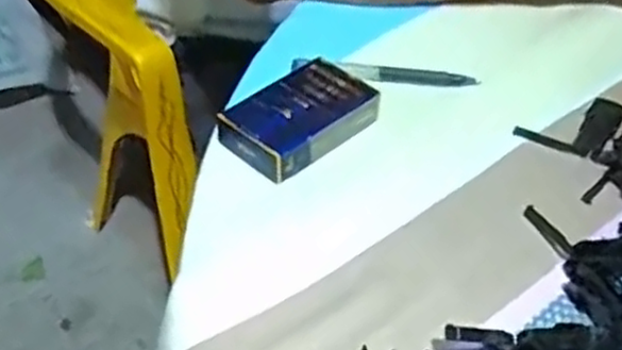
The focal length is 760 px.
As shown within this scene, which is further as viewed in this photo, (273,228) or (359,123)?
(359,123)

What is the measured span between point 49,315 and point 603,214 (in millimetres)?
1231

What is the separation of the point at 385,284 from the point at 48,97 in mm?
1733

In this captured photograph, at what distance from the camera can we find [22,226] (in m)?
1.544

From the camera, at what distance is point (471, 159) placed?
1.581 ft

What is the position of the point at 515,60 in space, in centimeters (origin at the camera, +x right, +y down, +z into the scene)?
(13.8, -7.7, 54.6)

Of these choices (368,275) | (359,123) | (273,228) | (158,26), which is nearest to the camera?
(368,275)

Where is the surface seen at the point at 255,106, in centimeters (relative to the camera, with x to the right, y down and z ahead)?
(-3.5, -4.2, 47.2)

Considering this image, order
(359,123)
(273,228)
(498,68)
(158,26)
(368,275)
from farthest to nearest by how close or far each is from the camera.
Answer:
(158,26) > (498,68) > (359,123) > (273,228) > (368,275)

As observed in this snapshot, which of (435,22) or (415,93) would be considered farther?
(435,22)

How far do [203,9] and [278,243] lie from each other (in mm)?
640

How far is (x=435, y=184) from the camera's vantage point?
1.538 feet

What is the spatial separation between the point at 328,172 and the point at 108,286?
1120 mm

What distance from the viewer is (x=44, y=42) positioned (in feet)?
6.502

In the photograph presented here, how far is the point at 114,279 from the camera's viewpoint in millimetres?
1490

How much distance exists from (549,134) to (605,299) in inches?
5.52

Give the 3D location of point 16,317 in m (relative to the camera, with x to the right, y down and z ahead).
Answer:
(-0.576, 0.278, 1.421)

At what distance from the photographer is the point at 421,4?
0.606 metres

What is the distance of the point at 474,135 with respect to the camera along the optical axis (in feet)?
1.622

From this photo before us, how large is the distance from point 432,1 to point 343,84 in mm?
153

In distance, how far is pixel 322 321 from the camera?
1.233ft

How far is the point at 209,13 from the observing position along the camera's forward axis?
1015mm
